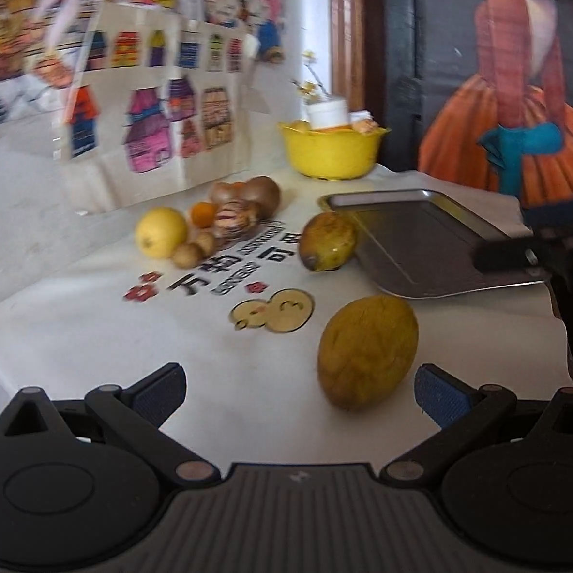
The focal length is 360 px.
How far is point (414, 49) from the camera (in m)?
0.784
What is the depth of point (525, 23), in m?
0.623
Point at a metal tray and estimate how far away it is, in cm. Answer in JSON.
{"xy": [418, 237], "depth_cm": 41.7}
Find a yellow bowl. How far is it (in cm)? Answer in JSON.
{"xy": [343, 154], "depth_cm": 61.4}
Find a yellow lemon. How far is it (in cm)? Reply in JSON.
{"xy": [160, 231], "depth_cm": 34.1}
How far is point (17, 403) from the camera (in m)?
0.070
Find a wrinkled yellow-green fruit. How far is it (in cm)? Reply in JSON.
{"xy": [368, 346], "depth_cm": 17.6}
